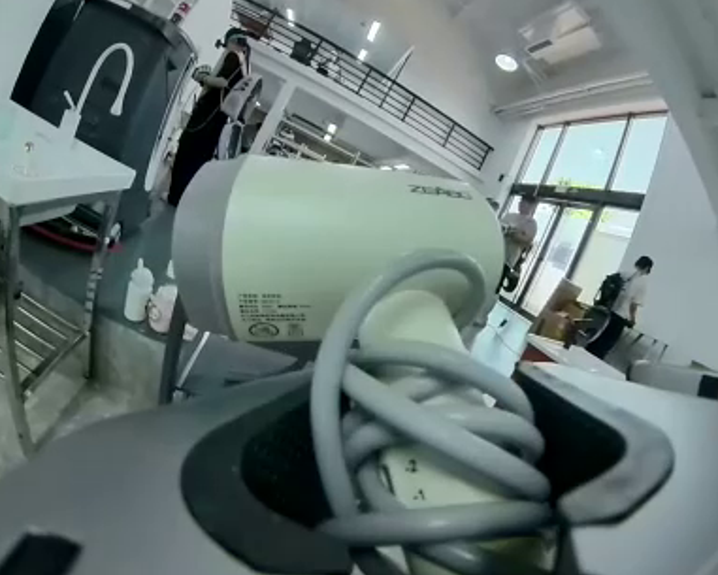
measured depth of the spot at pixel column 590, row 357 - 50.4 in
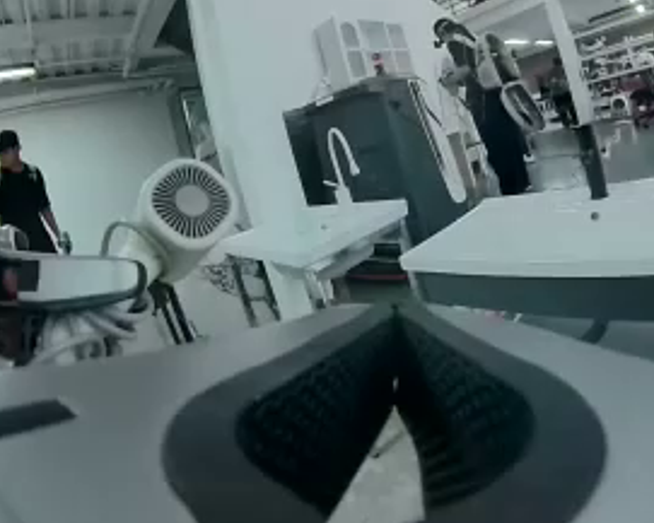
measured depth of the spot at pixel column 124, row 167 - 164.2 in
